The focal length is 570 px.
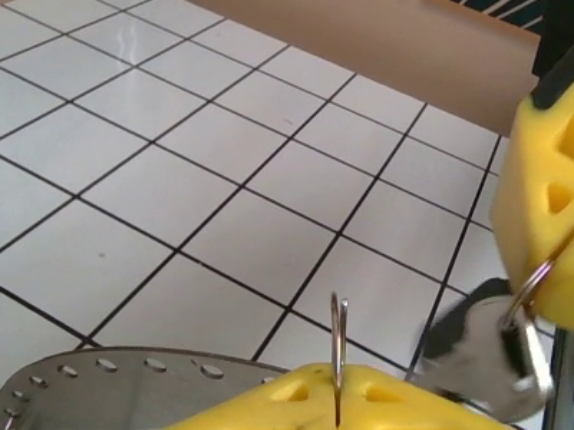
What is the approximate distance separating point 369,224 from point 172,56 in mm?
328

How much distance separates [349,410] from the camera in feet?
0.25

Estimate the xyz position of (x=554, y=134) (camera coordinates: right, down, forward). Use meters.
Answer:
(0.054, -0.016, 0.110)

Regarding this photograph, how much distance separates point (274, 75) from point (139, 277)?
0.35 metres

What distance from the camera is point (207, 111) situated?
0.60m

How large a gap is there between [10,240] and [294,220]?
0.22m

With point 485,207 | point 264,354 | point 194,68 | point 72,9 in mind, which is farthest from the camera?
point 72,9

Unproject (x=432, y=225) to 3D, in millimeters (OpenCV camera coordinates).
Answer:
(139, 10, 535)

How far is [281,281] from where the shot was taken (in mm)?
451

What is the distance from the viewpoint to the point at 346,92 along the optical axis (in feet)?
2.27

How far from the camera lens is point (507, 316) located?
10.6 centimetres

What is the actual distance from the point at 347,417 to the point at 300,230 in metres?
0.42

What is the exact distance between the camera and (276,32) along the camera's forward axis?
826 mm

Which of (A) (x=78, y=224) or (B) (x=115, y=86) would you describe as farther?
(B) (x=115, y=86)

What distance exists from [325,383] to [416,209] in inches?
18.89

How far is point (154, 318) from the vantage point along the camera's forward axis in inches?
15.99

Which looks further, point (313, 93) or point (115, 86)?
point (313, 93)

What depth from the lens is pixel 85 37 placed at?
66.8cm

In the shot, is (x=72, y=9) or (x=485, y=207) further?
(x=72, y=9)

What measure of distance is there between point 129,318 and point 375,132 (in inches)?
13.96

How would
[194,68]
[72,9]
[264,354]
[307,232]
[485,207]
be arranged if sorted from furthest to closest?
[72,9], [194,68], [485,207], [307,232], [264,354]

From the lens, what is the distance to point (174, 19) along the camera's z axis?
74.6cm

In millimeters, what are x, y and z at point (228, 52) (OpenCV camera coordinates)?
(-72, -204, 709)
